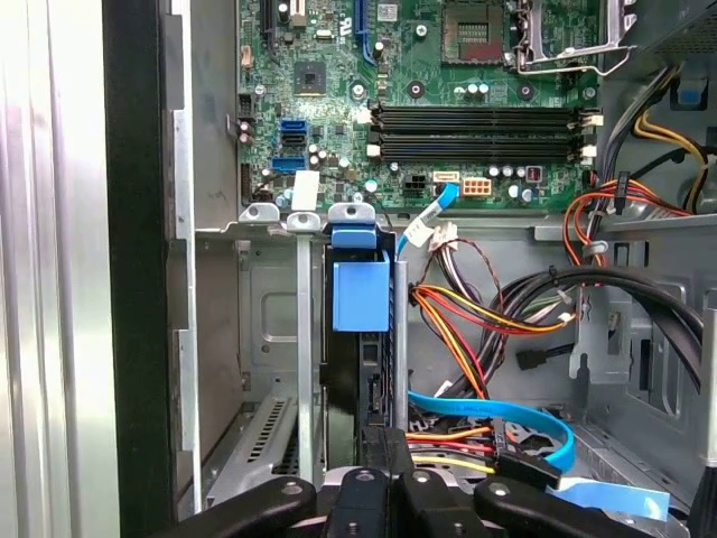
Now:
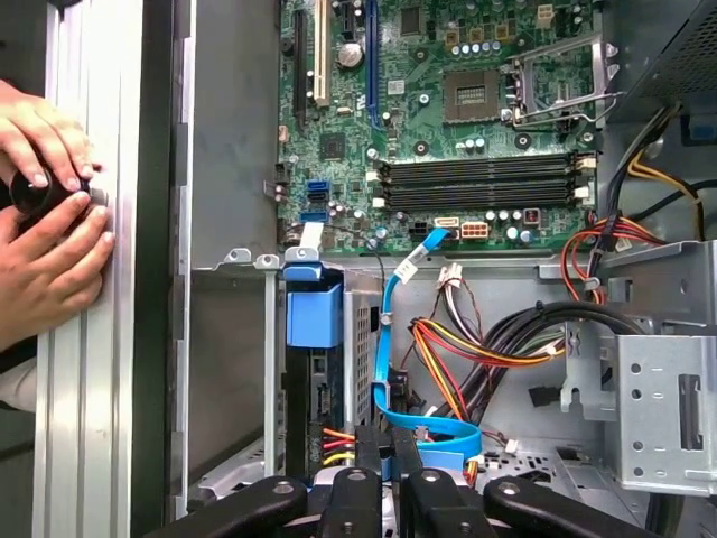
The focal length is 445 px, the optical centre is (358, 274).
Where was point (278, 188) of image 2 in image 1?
[243, 126]
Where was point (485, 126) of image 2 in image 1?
[486, 70]
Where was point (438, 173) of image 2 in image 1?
[437, 120]
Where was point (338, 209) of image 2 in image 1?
[321, 155]
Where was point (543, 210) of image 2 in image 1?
[544, 168]
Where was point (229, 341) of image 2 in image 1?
[204, 318]
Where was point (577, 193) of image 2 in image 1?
[585, 151]
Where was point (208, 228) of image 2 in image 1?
hidden
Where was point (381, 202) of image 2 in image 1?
[376, 150]
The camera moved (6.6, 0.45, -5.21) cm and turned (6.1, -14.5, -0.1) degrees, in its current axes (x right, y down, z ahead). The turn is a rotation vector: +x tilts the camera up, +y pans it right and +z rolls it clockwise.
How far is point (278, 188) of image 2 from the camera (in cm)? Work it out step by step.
In image 1: (243, 126)
Lens distortion: small
With the camera's turn undone = (243, 126) rotated by (-6.1, 14.5, 0.1) degrees = (360, 181)
Shift in x = 360 - 278 = 82 px
Pixels from centre = 360 - 358 = 2 px
Depth = (focal length * move right - pixels from centre * move ahead) / shift = (445 * 6.6 - 2 * (-5.21)) / 82 = (2937 - (-10.42)) / 82 = 2947.42 / 82 = 35.9 cm
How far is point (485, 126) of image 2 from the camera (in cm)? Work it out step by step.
In image 1: (486, 70)
Lens distortion: small
With the camera's turn undone = (486, 70) rotated by (-6.1, 14.5, 0.1) degrees = (612, 106)
Shift in x = 612 - 485 = 127 px
Pixels from centre = 612 - 358 = 254 px
Depth = (focal length * move right - pixels from centre * move ahead) / shift = (445 * 6.6 - 254 * (-5.21)) / 127 = (2937 - (-1323.34)) / 127 = 4260.34 / 127 = 33.5 cm
